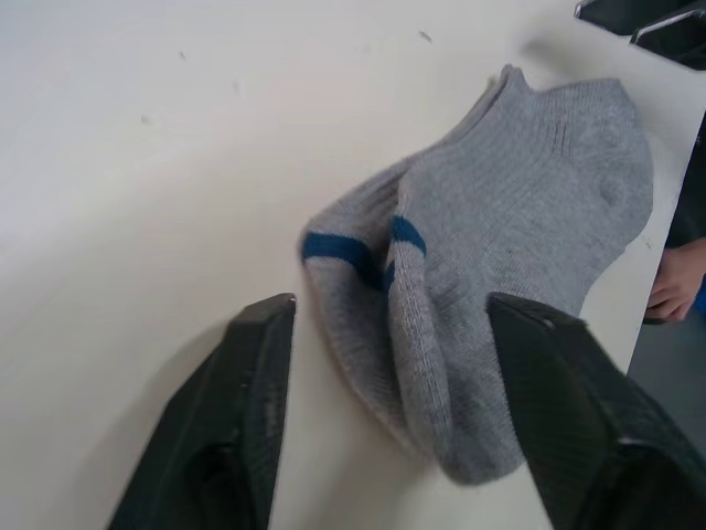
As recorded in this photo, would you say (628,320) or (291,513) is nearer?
(291,513)

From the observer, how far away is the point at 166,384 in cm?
8.7

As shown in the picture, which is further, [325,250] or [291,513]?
[325,250]

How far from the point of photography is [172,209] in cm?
10.3

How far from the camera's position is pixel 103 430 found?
0.258ft

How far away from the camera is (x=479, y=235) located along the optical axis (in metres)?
0.14

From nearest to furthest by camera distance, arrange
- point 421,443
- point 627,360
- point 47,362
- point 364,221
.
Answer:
point 47,362 → point 421,443 → point 364,221 → point 627,360

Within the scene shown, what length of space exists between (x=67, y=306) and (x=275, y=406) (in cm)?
4.6

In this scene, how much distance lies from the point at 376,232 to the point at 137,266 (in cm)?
6.4

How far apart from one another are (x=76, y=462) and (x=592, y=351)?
0.290 ft

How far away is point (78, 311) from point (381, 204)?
0.08m

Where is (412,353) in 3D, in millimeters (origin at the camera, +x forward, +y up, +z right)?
(95, -19, 13)

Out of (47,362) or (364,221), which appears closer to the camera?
(47,362)

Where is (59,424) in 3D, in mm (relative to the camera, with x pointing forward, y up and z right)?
(76, -28, -51)

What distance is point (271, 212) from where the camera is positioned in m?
0.12

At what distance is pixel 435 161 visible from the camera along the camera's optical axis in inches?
6.01

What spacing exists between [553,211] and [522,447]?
104 millimetres

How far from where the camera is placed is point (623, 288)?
0.19 metres

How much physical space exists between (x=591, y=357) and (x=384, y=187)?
84 millimetres

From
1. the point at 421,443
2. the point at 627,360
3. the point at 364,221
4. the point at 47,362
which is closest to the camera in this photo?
the point at 47,362

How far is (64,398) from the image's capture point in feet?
0.26

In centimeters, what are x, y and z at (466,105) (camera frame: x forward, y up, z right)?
(19.1, 7.0, 5.0)

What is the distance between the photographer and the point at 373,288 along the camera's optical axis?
0.395ft
